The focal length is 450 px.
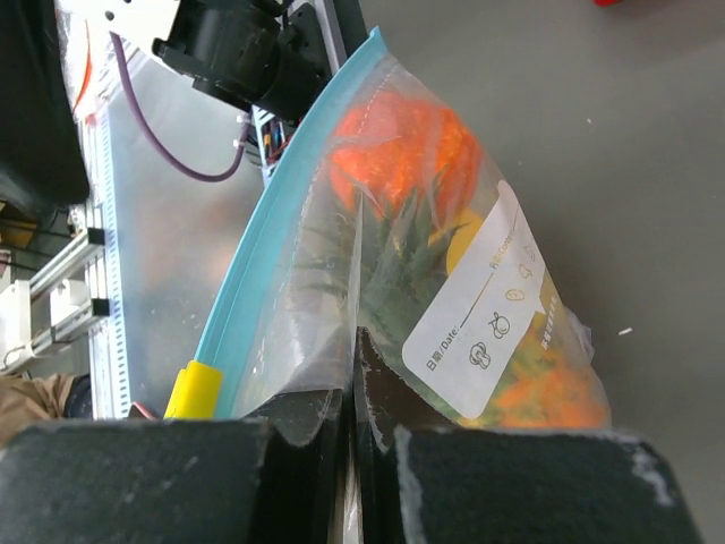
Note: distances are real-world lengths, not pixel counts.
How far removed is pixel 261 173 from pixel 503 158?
27.8cm

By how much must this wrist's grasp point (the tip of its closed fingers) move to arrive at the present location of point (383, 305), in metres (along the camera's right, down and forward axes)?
(0.011, -0.010, 0.007)

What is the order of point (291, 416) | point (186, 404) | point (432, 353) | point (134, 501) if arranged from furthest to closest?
point (432, 353) → point (186, 404) → point (291, 416) → point (134, 501)

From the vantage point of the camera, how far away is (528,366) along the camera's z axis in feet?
0.647

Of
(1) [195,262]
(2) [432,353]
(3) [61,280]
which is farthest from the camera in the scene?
(3) [61,280]

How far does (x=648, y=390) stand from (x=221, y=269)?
1.440 feet

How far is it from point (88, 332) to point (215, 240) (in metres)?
0.350

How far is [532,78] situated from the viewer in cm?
32.3

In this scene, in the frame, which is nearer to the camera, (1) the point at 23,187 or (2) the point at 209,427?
(2) the point at 209,427

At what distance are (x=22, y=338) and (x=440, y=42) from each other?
883 mm

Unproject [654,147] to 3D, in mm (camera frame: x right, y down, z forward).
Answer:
(182, -80, 273)

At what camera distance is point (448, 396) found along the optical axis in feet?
0.528

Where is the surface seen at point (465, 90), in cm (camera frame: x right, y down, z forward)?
(8.3, -15.0, 35.7)

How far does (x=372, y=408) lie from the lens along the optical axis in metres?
0.082

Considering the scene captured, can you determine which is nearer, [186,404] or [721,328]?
[186,404]

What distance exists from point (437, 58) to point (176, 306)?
43.5cm

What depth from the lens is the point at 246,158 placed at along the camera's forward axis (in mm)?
519

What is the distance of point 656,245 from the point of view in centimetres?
26.9

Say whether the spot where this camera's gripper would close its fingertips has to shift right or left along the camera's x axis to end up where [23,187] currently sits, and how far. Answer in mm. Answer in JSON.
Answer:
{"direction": "left", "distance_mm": 64}

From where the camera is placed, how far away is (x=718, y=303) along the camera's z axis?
249mm

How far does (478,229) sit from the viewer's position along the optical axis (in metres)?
0.193

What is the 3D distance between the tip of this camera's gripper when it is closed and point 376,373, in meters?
0.048

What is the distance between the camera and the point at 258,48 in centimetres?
35.7

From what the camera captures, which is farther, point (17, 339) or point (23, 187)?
point (17, 339)

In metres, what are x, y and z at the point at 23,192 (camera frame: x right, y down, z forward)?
(-0.068, -0.017, 0.088)

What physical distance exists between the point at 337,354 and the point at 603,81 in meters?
0.288

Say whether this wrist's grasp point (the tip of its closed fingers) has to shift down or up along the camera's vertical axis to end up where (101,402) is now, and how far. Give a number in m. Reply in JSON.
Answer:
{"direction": "down", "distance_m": 0.176}
